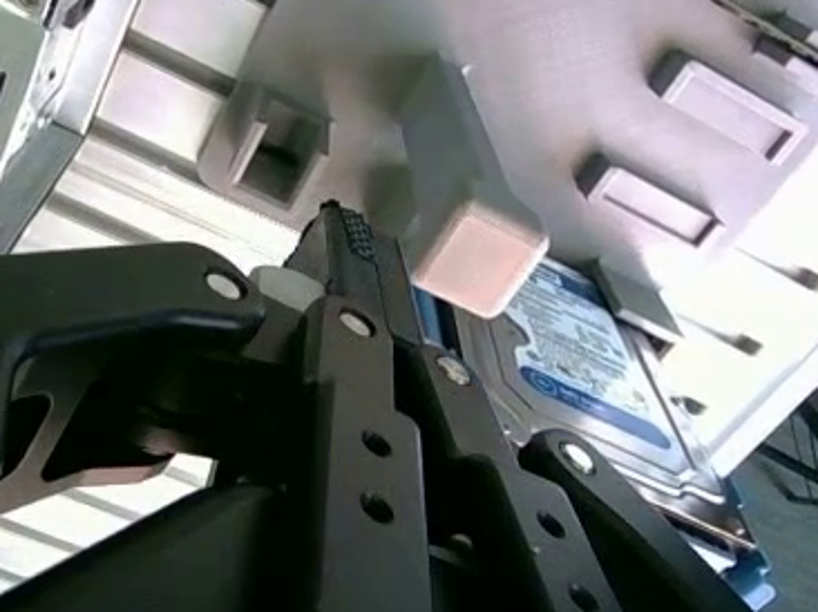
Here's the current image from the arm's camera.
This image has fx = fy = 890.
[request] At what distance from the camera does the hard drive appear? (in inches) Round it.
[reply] Approx. 12 inches.
